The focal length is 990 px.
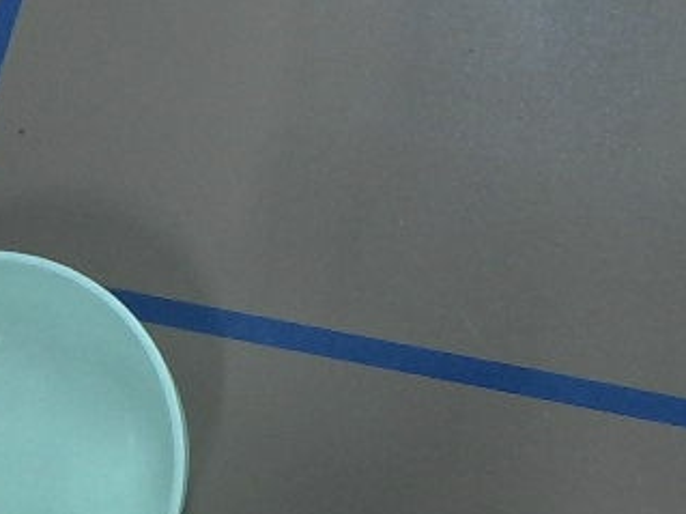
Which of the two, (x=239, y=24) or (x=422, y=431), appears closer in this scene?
(x=422, y=431)

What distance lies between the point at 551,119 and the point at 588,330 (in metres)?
0.079

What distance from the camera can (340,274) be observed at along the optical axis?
0.367m

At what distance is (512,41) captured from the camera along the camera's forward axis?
1.218 feet

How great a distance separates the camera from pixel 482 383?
35.5 cm

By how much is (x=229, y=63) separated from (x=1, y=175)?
0.097 metres

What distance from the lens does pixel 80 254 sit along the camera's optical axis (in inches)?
14.98

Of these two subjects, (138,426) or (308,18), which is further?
(308,18)

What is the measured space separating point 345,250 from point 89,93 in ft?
0.387

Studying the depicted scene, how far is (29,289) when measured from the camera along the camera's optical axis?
334 millimetres

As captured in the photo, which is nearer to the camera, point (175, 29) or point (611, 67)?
point (611, 67)

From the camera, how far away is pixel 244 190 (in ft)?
1.234

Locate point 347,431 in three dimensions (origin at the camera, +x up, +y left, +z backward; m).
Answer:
(-0.062, -0.002, -0.358)

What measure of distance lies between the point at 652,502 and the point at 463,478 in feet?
0.216

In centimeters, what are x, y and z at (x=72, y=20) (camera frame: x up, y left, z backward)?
(9.3, 10.6, -39.5)

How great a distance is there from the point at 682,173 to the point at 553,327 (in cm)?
7.5

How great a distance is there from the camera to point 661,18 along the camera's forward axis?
14.38 inches

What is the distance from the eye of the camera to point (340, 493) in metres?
0.356

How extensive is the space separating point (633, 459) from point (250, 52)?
0.678 ft

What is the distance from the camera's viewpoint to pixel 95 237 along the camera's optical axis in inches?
14.99

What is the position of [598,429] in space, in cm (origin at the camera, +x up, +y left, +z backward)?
(-6.1, -9.0, -34.7)
